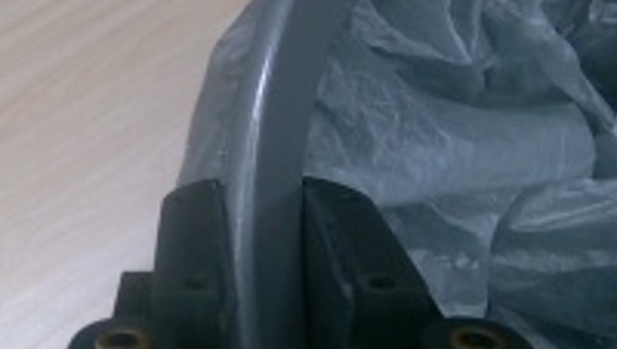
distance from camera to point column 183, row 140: 41 centimetres
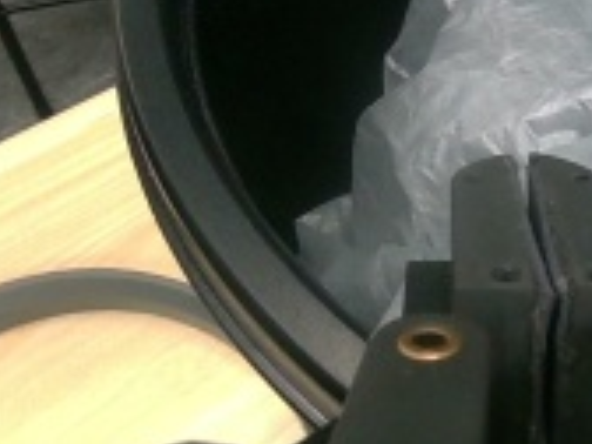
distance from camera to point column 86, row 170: 45 centimetres
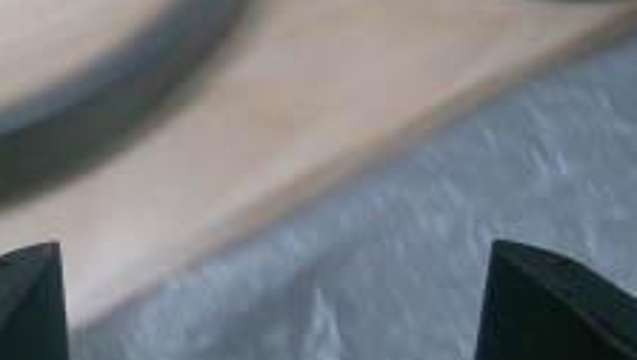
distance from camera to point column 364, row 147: 17 centimetres
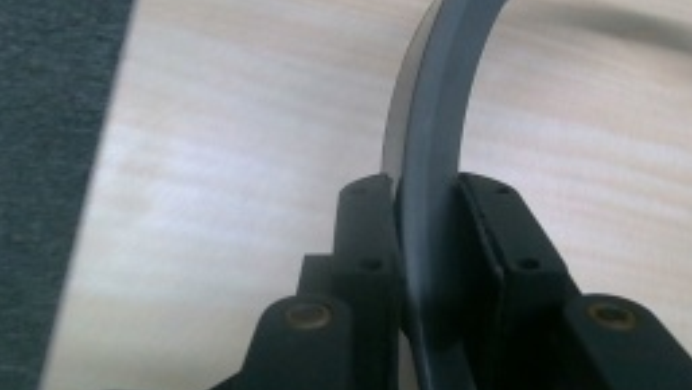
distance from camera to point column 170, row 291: 18 centimetres
